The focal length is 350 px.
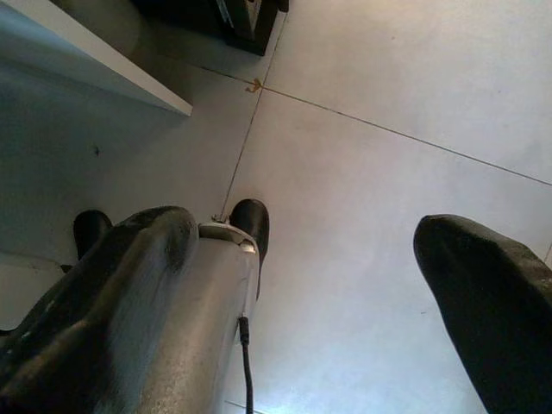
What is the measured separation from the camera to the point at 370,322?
65.2cm

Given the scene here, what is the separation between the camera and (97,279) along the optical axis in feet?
0.200

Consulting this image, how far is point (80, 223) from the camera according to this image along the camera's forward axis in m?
0.617

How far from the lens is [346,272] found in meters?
0.644

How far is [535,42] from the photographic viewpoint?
0.597 metres

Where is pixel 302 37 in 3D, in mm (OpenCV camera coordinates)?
(47, -291, 606)

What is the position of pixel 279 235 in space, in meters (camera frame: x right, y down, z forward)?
(0.008, 0.057, 0.641)

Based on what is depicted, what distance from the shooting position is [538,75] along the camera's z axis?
60.3 cm

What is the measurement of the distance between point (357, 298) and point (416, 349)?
15.0cm

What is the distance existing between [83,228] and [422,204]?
0.608 meters

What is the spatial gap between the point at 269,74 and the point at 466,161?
384 mm

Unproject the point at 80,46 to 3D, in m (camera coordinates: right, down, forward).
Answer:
(-0.157, -0.127, 0.280)

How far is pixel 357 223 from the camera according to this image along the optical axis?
634 mm

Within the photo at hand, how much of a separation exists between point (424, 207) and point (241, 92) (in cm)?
38.7

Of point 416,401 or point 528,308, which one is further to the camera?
point 416,401

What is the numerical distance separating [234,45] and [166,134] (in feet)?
0.635

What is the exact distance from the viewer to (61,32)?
10.17 inches

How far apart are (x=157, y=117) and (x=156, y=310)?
59.4 cm

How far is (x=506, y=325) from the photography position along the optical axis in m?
0.066

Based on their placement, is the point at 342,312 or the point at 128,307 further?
the point at 342,312

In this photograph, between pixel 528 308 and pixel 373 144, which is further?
pixel 373 144
